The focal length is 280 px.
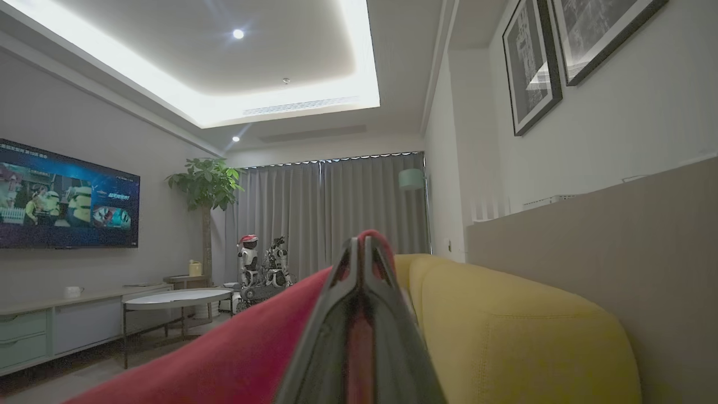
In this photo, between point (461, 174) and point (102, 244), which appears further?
point (102, 244)

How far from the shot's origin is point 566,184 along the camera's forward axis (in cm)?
118.0

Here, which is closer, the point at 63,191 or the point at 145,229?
the point at 63,191

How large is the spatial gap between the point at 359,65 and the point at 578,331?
9.573ft

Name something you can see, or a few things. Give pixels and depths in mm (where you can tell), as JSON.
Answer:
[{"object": "round coffee table", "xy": [174, 297], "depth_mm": 2154}, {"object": "plant", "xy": [207, 184], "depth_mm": 3445}, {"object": "yellow back cushion", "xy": [505, 325], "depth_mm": 518}, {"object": "TV", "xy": [67, 196], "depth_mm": 2103}, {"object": "red cloth", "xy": [241, 348]}]

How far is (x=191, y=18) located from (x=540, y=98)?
2.57 m

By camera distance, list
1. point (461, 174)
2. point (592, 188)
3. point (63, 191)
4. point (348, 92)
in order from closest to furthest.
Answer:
point (592, 188)
point (461, 174)
point (63, 191)
point (348, 92)

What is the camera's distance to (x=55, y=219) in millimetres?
2003

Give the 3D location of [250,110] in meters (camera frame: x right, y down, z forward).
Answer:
(-1.342, -1.403, 3.390)

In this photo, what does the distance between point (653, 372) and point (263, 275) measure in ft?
12.26

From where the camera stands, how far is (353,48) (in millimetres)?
2514

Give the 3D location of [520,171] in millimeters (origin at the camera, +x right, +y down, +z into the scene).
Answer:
(945, -311, 1606)

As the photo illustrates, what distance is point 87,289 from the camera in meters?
2.27

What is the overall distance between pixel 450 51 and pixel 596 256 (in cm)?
199.6

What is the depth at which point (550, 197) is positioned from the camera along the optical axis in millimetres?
1268

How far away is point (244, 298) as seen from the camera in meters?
3.36

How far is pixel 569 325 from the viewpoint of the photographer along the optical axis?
0.49m

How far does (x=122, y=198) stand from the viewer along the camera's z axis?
257.5 centimetres
